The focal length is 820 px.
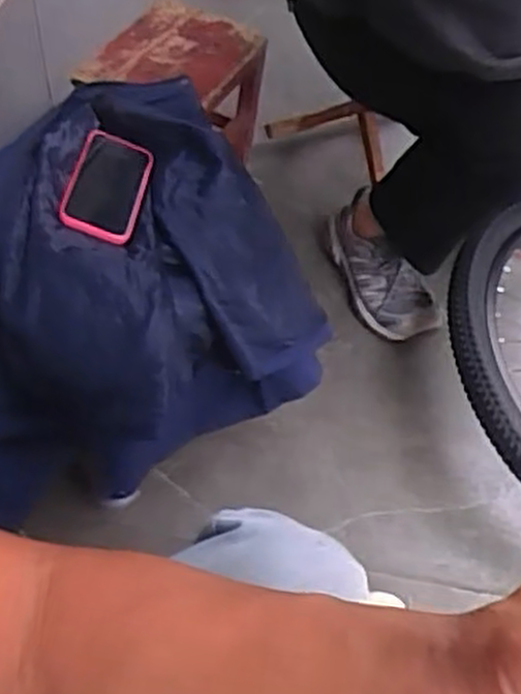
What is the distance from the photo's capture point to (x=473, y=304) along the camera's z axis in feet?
3.393

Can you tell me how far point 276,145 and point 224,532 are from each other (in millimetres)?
1084

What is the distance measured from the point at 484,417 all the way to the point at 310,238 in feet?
1.570

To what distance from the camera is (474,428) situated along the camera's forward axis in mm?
1123

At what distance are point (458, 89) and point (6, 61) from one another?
582 mm

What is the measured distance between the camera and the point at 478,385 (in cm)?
100.6

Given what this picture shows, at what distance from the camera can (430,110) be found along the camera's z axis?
0.987m

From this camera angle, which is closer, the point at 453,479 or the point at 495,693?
the point at 495,693

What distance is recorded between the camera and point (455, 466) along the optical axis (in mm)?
1109

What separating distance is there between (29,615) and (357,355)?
0.830 metres

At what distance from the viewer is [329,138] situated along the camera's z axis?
1.486 meters

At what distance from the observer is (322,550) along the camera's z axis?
49.1cm

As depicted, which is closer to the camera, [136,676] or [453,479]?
[136,676]

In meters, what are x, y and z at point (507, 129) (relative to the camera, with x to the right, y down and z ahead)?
(0.285, -0.251, 0.935)

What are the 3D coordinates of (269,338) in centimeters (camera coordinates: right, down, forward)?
(1.0, -1.0, 91.8)

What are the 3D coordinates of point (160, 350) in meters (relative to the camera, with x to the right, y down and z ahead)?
(-0.102, 0.003, 0.835)

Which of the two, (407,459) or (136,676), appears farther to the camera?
(407,459)

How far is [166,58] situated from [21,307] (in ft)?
1.753

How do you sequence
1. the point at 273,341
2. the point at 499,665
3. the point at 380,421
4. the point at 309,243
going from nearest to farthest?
the point at 499,665
the point at 273,341
the point at 380,421
the point at 309,243

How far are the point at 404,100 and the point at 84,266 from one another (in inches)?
18.11

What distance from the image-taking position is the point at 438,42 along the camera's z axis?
864 mm

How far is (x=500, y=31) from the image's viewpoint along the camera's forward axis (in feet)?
2.646

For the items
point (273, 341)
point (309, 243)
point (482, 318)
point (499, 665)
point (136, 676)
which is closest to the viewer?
point (499, 665)
